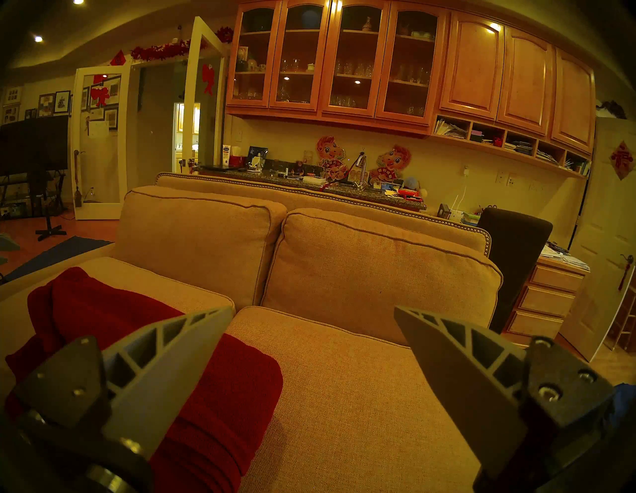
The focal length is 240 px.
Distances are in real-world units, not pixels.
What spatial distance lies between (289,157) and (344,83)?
2.680 ft

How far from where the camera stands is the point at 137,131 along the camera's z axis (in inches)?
112.81

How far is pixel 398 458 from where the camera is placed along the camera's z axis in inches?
11.44

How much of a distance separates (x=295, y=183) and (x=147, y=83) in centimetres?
292.5

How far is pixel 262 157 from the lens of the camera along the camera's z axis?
2.182 meters

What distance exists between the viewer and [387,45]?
1.548m

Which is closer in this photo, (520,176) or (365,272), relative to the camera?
(365,272)

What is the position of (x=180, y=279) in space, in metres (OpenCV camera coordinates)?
(-0.399, 0.106, 0.699)

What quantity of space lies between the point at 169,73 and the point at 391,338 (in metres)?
4.017

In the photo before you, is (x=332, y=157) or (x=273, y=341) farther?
(x=332, y=157)

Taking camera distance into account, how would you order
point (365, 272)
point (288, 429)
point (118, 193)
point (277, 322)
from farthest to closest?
point (118, 193) > point (365, 272) > point (277, 322) > point (288, 429)

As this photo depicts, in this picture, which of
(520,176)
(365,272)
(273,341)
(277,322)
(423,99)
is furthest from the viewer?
(520,176)

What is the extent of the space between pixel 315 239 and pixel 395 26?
187.1 centimetres

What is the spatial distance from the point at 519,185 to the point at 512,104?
70.3 cm

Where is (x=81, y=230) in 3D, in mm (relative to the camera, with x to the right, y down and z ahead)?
(-2773, -159, 2459)

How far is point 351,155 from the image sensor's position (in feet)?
6.966

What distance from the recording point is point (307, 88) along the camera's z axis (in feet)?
5.933

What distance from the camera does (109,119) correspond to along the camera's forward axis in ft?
8.657

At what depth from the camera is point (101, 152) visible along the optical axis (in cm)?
275.2

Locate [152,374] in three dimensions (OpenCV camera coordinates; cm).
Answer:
(-4.6, 3.7, 6.1)

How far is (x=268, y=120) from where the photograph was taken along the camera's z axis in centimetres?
221.7

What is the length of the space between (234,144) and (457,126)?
1.996 m

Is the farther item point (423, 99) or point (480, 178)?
point (480, 178)
